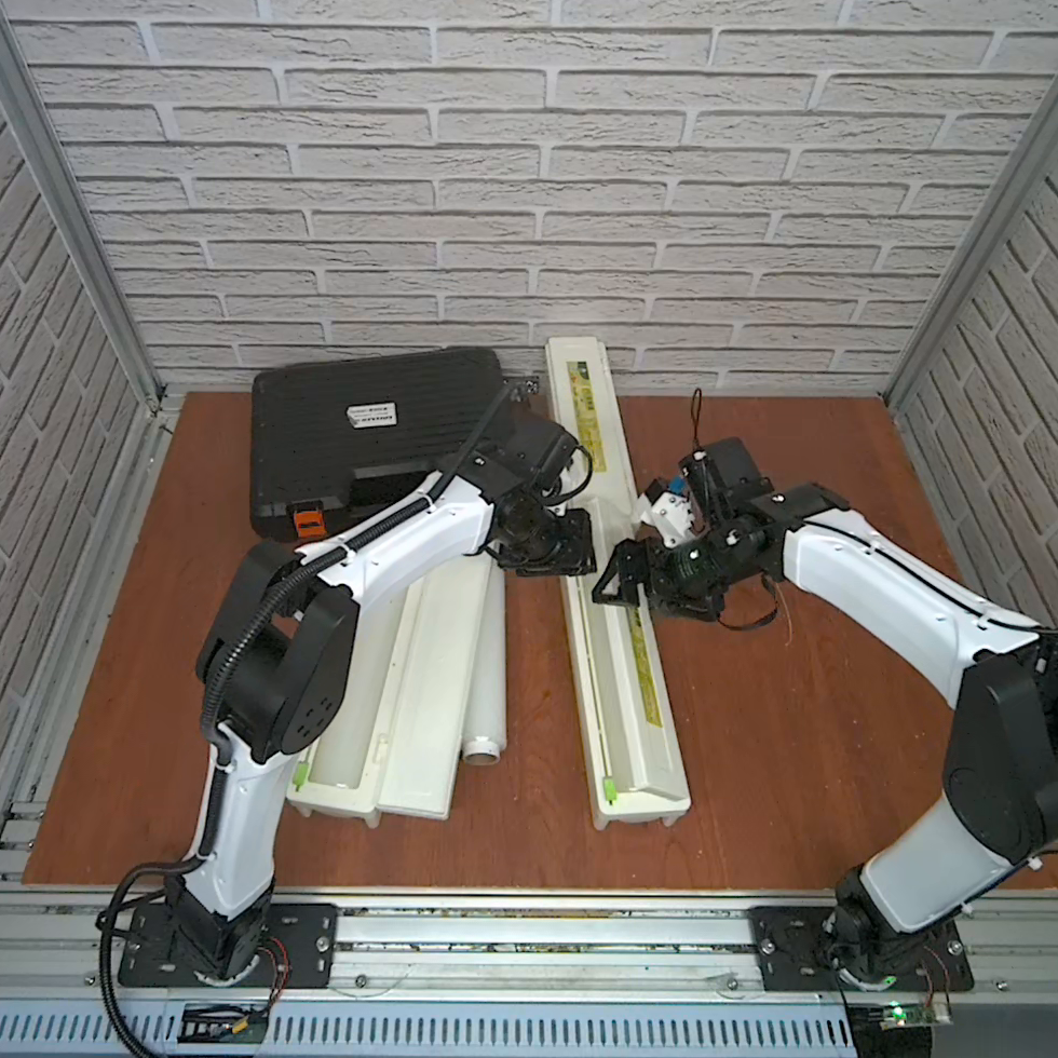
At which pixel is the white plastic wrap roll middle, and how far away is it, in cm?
(487, 731), 84.8 cm
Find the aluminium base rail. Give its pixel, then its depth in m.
(420, 971), 0.744 m
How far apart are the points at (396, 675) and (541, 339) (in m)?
0.570
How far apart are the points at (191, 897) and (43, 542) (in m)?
0.531
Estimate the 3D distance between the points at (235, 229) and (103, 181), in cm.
16.8
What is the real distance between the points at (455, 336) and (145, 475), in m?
0.506
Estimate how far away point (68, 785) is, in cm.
85.9
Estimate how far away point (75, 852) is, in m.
0.821
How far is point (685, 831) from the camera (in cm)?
82.7
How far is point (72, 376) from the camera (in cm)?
104.7
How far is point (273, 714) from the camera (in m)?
0.527
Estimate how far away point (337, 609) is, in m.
0.524
